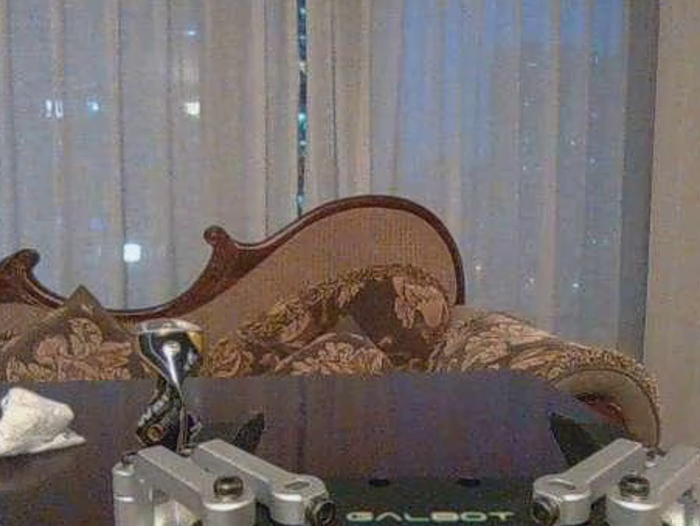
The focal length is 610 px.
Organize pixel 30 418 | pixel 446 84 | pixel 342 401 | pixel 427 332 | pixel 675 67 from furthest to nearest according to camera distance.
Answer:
pixel 446 84 → pixel 675 67 → pixel 427 332 → pixel 342 401 → pixel 30 418

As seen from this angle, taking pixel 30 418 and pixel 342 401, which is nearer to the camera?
pixel 30 418

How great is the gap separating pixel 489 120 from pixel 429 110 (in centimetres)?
28.2

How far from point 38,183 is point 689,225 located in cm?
244.9

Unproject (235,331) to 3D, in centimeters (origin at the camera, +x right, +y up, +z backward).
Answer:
(-32.1, -19.3, -172.6)

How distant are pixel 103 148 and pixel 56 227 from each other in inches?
14.40

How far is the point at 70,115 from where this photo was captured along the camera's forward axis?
2444 millimetres

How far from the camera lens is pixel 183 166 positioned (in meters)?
2.514

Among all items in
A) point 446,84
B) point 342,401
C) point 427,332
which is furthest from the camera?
point 446,84

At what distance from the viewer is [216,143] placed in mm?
2524

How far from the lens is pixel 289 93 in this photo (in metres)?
2.557

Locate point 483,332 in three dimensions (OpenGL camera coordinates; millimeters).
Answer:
(359, -187, -1604)

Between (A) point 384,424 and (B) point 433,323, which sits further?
(B) point 433,323

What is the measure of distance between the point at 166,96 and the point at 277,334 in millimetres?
1267

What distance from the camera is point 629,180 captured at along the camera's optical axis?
278.6 centimetres

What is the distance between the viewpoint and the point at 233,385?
0.676 meters

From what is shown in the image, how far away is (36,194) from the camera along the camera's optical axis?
2.450 meters

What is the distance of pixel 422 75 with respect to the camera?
8.717ft

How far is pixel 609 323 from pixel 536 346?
1.672m

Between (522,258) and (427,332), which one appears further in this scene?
(522,258)

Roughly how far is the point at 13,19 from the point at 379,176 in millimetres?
1534

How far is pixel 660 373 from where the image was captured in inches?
87.23

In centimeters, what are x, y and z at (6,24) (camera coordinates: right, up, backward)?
(-130.1, 90.9, -239.1)
